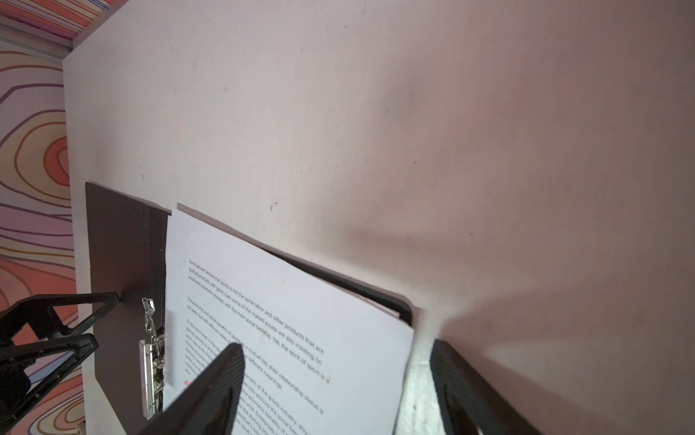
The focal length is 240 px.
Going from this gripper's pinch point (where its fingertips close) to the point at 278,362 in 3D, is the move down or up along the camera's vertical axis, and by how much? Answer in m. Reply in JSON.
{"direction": "down", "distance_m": 0.035}

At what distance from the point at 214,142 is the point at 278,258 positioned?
0.322 ft

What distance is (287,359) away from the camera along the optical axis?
0.148 meters

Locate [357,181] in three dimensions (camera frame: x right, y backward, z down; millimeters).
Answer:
(11, -115, -15)

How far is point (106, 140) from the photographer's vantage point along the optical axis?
1.037 ft

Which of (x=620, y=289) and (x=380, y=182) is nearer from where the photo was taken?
(x=620, y=289)

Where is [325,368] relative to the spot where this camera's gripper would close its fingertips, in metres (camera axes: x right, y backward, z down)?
(-0.004, -0.038, 0.026)

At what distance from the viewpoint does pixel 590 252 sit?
72 millimetres

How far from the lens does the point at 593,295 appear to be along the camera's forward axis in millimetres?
73

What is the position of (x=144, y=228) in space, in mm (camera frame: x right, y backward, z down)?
(-203, -260, 11)

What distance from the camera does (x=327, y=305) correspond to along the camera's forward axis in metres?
0.129

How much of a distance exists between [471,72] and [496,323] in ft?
0.276

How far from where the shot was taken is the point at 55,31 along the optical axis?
1.363 ft

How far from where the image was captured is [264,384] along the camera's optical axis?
16.2 cm

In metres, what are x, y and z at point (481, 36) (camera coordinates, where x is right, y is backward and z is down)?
(0.051, -0.084, -0.059)

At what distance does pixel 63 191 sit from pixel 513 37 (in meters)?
0.717

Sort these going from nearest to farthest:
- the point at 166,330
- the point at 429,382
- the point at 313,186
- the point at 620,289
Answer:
1. the point at 620,289
2. the point at 429,382
3. the point at 313,186
4. the point at 166,330

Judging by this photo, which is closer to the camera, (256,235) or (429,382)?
(429,382)

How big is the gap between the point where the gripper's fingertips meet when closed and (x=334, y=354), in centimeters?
3.8

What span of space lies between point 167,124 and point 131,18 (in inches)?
5.18

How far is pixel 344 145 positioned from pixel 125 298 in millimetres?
353

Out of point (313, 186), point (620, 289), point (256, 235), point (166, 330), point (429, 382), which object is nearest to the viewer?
point (620, 289)

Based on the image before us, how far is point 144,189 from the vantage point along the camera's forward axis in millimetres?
257

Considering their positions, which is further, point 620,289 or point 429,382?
point 429,382

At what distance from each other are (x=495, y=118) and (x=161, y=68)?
26.9cm

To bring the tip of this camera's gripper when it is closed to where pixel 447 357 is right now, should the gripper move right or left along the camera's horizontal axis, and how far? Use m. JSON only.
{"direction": "right", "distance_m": 0.039}

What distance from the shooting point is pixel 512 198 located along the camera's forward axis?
0.269 feet
